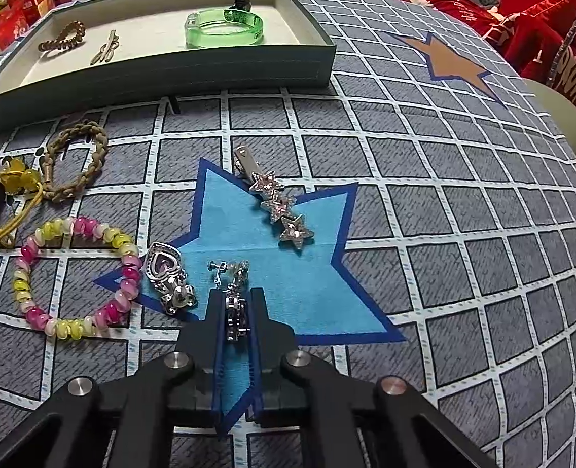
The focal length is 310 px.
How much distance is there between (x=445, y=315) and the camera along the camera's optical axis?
0.139 metres

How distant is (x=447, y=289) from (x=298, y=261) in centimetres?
8.1

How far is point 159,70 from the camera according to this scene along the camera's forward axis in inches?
6.80

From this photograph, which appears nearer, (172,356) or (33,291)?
(172,356)

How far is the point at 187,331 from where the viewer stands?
91 millimetres

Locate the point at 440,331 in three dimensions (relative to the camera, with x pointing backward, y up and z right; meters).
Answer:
(-0.134, -0.047, 0.076)

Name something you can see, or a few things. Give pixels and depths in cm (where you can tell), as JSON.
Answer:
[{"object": "blue felt star", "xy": [292, 280], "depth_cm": 13.8}, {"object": "tan braided rope bracelet", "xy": [74, 164]}, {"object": "silver star-studded hair clip", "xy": [277, 199], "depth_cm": 15.0}, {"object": "silver heart-shaped pendant", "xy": [168, 275], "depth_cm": 12.7}, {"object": "dangling silver rhinestone earring", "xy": [237, 311], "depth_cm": 12.1}, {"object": "pink-and-yellow glass bead bracelet", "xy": [74, 275]}]

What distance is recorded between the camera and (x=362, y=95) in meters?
0.218

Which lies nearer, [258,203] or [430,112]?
[258,203]

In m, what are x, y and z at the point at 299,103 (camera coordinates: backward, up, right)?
(-0.202, 0.089, 0.011)

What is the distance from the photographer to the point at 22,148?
0.154 meters

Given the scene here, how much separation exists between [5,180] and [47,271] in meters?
0.075

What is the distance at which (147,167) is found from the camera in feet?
0.523

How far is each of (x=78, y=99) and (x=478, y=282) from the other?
284 mm

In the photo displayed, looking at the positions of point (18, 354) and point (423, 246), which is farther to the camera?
point (423, 246)

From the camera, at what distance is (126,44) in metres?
0.229

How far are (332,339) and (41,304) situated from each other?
0.137 m

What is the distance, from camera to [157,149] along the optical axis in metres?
0.166
